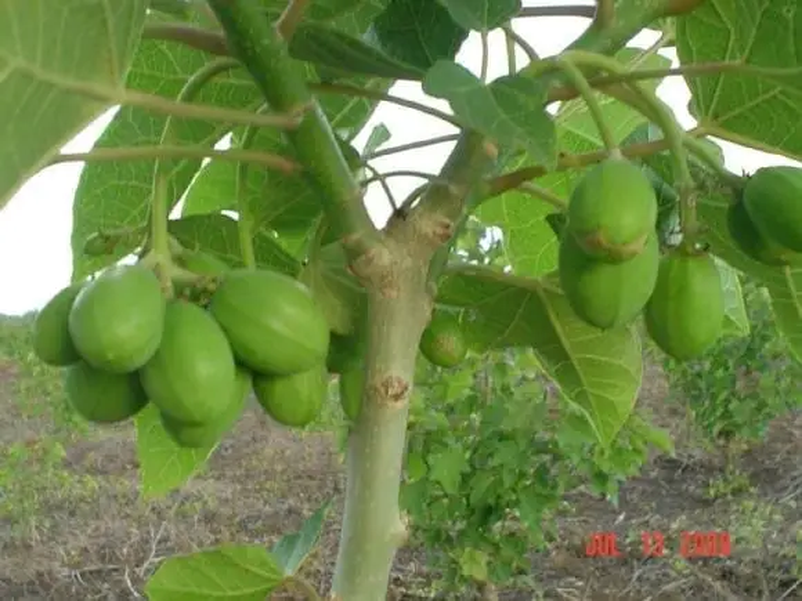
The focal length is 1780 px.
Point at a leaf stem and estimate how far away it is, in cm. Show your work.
Position in the image: (162, 101)
Edge pixels: (13, 68), (295, 126)
Size in pixels = √((295 − 13)² + (126 − 68)²) = 288 px
Physical size ≈ 7.0 cm
Depth = focal length × physical size ÷ size in pixels = 1780 × 7.0 ÷ 288 = 43.3 cm
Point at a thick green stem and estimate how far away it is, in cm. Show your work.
Position in the image: (380, 441)
Edge pixels: (358, 598), (405, 267)
Size in pixels = √((405 − 358)² + (598 − 267)²) = 334 px
Physical size ≈ 8.8 cm
Depth = focal length × physical size ÷ size in pixels = 1780 × 8.8 ÷ 334 = 46.9 cm
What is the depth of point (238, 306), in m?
0.452
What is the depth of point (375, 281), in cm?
46.0
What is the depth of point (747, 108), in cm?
48.3
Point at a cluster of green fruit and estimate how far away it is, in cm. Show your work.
Position in the image: (188, 350)
Edge pixels: (33, 341), (324, 358)
Size in pixels = √((324 − 33)² + (358 − 341)²) = 291 px
Physical size ≈ 7.3 cm
Depth = focal length × physical size ÷ size in pixels = 1780 × 7.3 ÷ 291 = 44.7 cm
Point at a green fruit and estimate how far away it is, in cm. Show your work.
Position in the image: (271, 322)
Edge pixels: (220, 282), (322, 362)
Size in pixels = √((322 − 220)² + (362 − 282)²) = 130 px
Physical size ≈ 3.3 cm
Depth = focal length × physical size ÷ size in pixels = 1780 × 3.3 ÷ 130 = 45.2 cm
